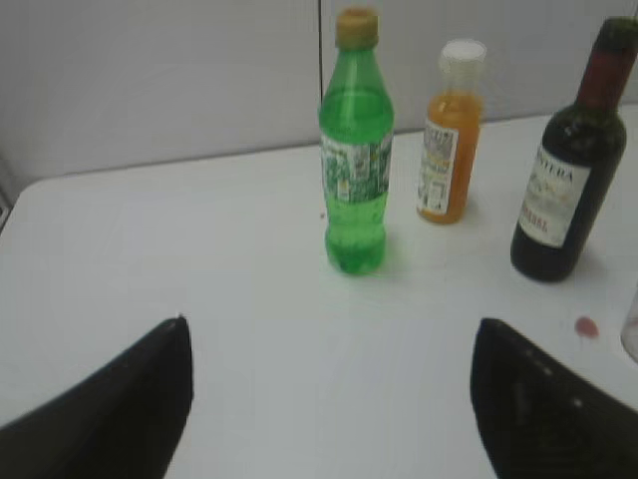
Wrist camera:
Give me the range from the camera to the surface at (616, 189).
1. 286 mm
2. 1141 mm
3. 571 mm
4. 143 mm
3
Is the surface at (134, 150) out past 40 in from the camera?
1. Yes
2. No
2
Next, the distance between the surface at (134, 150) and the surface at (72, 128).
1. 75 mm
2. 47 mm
1
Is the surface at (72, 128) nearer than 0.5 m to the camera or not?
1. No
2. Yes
1
